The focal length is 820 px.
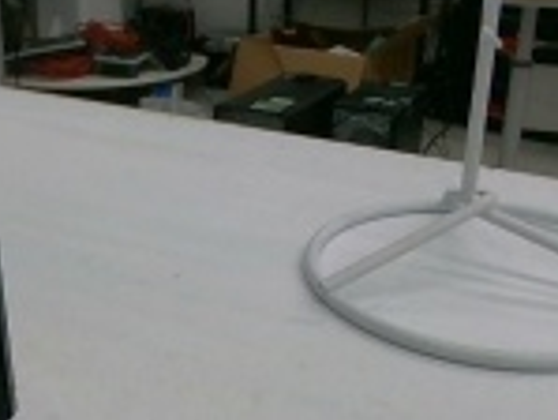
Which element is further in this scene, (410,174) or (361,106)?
(361,106)

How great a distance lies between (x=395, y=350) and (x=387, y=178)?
0.553 feet

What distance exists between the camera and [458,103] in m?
2.685

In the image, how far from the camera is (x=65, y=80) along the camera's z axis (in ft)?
9.810

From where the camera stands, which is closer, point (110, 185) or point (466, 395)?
point (466, 395)

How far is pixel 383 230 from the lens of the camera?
35.4cm

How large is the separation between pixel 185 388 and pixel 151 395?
0.033 feet

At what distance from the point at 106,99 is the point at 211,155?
9.048 feet

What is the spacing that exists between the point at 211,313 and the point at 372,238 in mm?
93

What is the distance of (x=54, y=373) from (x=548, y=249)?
206mm

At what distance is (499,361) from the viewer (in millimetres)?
252

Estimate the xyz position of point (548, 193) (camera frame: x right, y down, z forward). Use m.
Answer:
(0.132, -0.008, 0.402)

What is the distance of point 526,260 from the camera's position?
1.078 ft

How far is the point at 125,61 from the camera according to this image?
3092 millimetres

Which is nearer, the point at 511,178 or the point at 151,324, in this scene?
the point at 151,324

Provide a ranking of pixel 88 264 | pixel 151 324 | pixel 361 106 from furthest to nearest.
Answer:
pixel 361 106 > pixel 88 264 > pixel 151 324

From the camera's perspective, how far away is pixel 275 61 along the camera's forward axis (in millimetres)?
2784

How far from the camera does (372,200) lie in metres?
0.386

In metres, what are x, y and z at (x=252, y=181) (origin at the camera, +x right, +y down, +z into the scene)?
(-0.013, -0.014, 0.407)

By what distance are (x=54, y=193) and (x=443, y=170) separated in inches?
7.85

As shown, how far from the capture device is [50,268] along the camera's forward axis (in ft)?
1.005

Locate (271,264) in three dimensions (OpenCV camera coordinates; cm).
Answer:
(-0.3, 2.1, 31.8)

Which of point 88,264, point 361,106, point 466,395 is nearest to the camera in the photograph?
point 466,395
